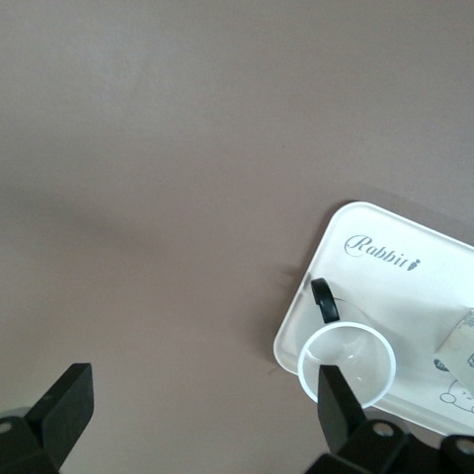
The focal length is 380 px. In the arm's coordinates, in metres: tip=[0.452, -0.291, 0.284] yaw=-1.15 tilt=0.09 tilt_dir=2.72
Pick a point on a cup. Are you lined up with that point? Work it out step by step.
Cup: at (352, 346)
Going straight down, the gripper lands at: (237, 257)
Gap right in the image ≈ 0.137 m
Gap up in the image ≈ -0.110 m
Image right, in the arm's axes = (cos(yaw), sin(yaw)) = (cos(-1.15), sin(-1.15)) = (0.408, -0.913)
Image up, in the arm's axes = (-sin(yaw), cos(yaw)) = (0.913, 0.408)
Move = gap right × image right + gap up × image up = 0.137 × (0.408, -0.913) + (-0.110) × (0.913, 0.408) = (-0.045, -0.170) m
New position = tip + move = (0.452, -0.291) + (-0.045, -0.170) = (0.407, -0.461) m
Distance to move = √((-0.045)² + (-0.170)²) = 0.176 m
Lined up (within 0.02 m)? 0.176 ≥ 0.02, so no
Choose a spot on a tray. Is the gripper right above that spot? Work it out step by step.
Tray: at (416, 278)
Going straight down, the gripper lands at: (237, 257)
Gap right in the image ≈ 0.207 m
Gap up in the image ≈ -0.026 m
Image right, in the arm's axes = (cos(yaw), sin(yaw)) = (cos(-1.15), sin(-1.15)) = (0.408, -0.913)
Image up, in the arm's axes = (-sin(yaw), cos(yaw)) = (0.913, 0.408)
Move = gap right × image right + gap up × image up = 0.207 × (0.408, -0.913) + (-0.026) × (0.913, 0.408) = (0.061, -0.200) m
New position = tip + move = (0.452, -0.291) + (0.061, -0.200) = (0.513, -0.491) m
Distance to move = √(0.061² + (-0.200)²) = 0.209 m
Lined up (within 0.02 m)? 0.209 ≥ 0.02, so no
